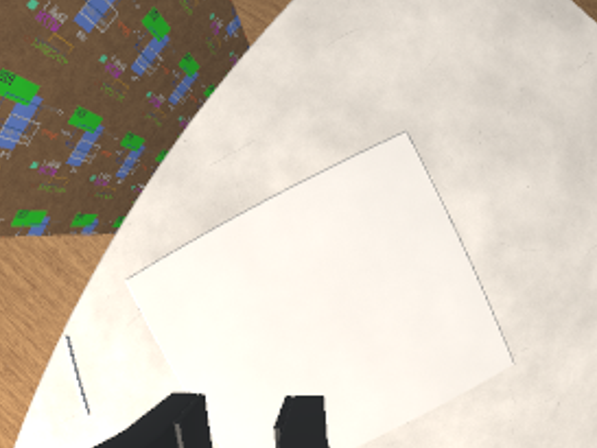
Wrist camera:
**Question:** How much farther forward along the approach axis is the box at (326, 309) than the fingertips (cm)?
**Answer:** 11.2 cm

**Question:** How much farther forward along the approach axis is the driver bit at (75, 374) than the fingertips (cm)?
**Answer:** 18.3 cm

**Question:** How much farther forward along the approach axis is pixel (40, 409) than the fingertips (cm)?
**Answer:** 18.5 cm

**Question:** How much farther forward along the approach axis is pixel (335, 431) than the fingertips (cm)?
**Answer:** 11.1 cm

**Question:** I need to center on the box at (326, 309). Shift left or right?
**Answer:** right

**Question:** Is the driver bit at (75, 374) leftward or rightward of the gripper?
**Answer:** left

